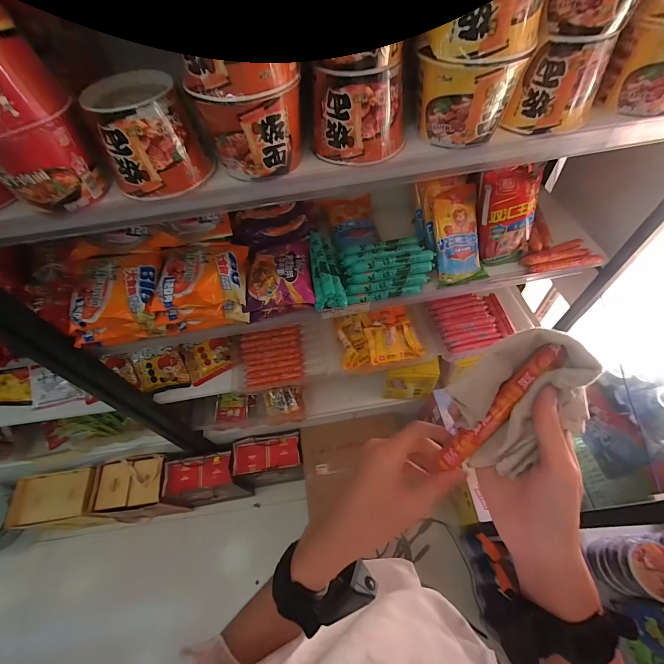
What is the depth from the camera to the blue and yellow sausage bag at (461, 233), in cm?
71.0
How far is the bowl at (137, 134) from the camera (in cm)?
44.7
